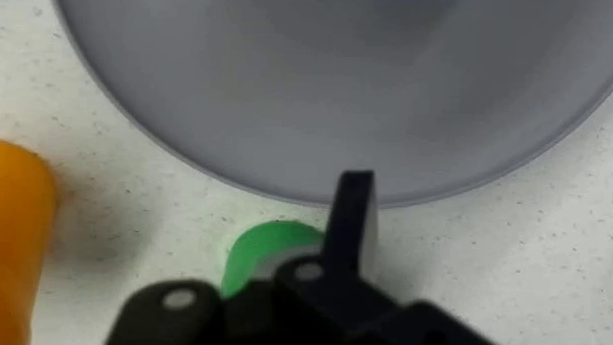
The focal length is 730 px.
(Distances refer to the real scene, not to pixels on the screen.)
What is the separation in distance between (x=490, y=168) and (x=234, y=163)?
128 millimetres

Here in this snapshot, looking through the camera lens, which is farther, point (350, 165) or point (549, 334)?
point (549, 334)

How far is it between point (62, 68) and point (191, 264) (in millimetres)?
131

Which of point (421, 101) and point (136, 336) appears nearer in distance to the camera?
point (136, 336)

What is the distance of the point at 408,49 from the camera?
33.3 cm

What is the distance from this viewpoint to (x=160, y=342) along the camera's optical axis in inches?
4.15

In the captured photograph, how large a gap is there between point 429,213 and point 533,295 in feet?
0.331

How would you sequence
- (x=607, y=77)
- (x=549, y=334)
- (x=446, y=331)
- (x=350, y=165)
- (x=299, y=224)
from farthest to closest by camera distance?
(x=549, y=334) → (x=299, y=224) → (x=350, y=165) → (x=607, y=77) → (x=446, y=331)

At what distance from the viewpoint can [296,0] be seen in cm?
31.9

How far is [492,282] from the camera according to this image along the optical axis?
0.434 metres

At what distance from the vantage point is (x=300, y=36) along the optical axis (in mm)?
330

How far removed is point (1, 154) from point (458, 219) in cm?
22.6

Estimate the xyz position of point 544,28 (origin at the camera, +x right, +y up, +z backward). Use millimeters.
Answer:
(109, 66, -323)

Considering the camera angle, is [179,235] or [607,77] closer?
[607,77]

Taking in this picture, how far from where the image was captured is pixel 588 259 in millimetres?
425

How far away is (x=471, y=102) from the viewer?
34.9 cm

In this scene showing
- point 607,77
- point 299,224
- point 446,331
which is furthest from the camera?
point 299,224

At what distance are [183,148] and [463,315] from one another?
204mm

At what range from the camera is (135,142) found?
0.372 meters

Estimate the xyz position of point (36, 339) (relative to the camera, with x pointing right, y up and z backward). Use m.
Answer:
(-0.149, -0.093, -0.455)

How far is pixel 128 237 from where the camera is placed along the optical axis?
410 mm

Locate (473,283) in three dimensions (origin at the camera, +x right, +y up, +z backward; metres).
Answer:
(0.100, -0.067, -0.435)

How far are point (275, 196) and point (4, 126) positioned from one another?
0.416 ft
